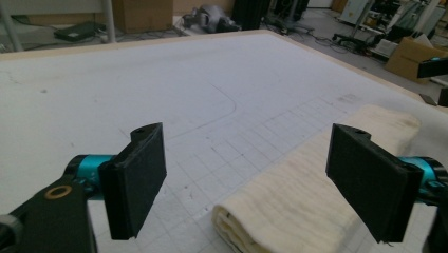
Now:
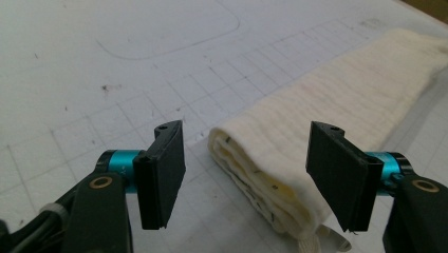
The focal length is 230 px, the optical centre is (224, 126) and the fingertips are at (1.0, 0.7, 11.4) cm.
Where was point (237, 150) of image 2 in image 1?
[235, 224]
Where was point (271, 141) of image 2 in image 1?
[264, 215]
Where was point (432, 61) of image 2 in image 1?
[400, 133]
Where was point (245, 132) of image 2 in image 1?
[242, 208]
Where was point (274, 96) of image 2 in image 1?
[265, 173]
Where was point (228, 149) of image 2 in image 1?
[229, 223]
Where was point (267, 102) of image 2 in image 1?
[260, 179]
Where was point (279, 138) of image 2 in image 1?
[271, 212]
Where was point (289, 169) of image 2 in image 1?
[280, 240]
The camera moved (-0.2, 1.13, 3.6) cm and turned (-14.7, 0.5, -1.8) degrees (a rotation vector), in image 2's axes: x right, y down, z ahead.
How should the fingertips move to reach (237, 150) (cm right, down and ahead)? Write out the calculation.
In image 1: (235, 224)
Lens distortion: small, but there's too little parallax to triangulate reliably
Estimated depth ~ 12.3 cm
Right of the camera = (x - centre x) * depth / focal length = (237 - 224) * 12.3 / 230 = 0.7 cm
Down from the camera = (y - centre y) * depth / focal length = (150 - 126) * 12.3 / 230 = 1.3 cm
From the fingertips = (right, down, depth) - fingertips = (0.7, 1.3, 12.3) - (1.0, 0.7, 11.4) = (-0.3, 0.6, 0.9) cm
If I closed now, would that point be between the fingertips? maybe
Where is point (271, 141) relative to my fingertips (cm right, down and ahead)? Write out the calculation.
In image 1: (264, 215)
Lens distortion: small
Corrected for the turn = (264, 215) rotated by (14.7, -0.5, 1.8) degrees = (258, 153)
Parallax in x = 258 - 271 = -13 px
Pixels from centre = 258 - 224 = 34 px
Depth = (focal length * move right - pixels from centre * move ahead) / parallax = (230 * (-0.2) - 34 * 3.6) / (-13) = (-46 - 122.4) / (-13) = -168.4 / (-13) = 13.0 cm
Right of the camera = (x - centre x) * depth / focal length = (271 - 224) * 13.0 / 230 = 2.7 cm
Down from the camera = (y - centre y) * depth / focal length = (141 - 126) * 13.0 / 230 = 0.8 cm
From the fingertips = (right, down, depth) - fingertips = (2.7, 0.8, 13.0) - (1.0, 0.7, 11.4) = (1.7, 0.1, 1.6) cm
If I closed now, would that point be between the fingertips? maybe
